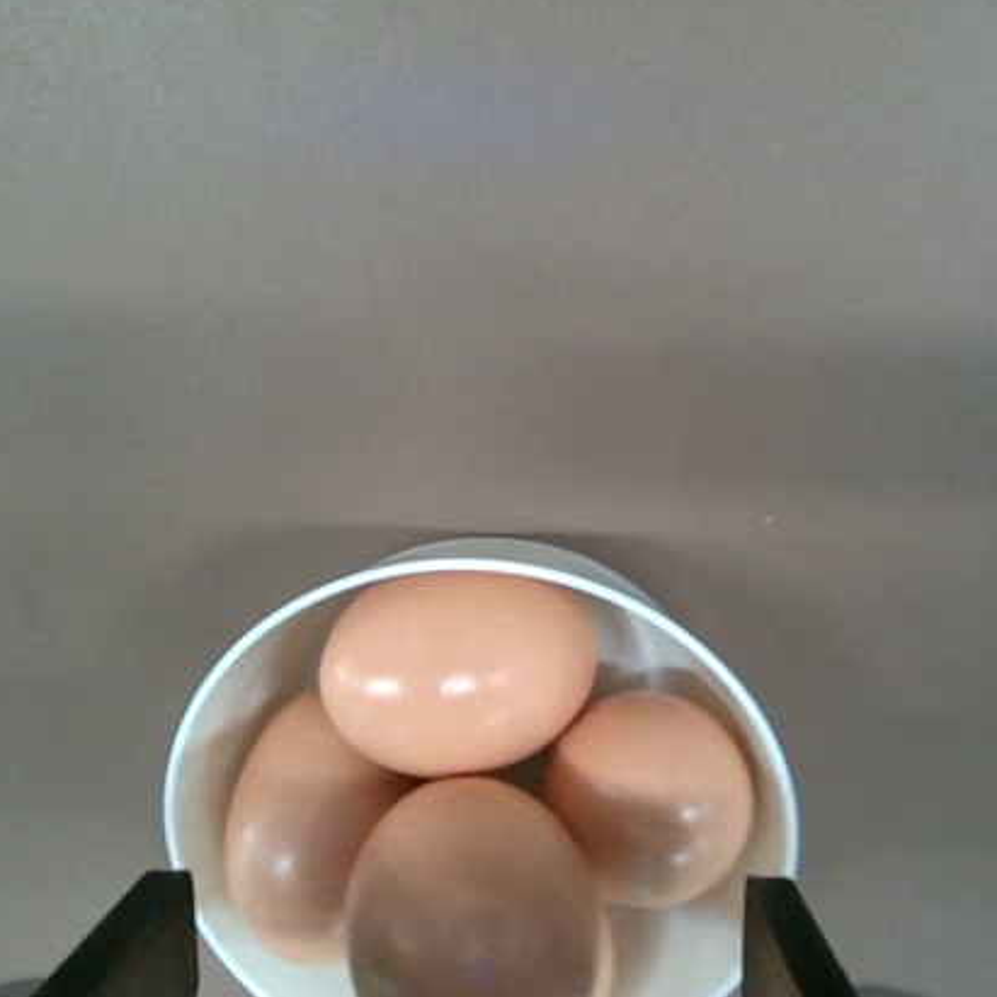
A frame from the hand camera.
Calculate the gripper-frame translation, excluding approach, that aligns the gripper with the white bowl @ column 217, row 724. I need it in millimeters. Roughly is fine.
left by 51; up by 25
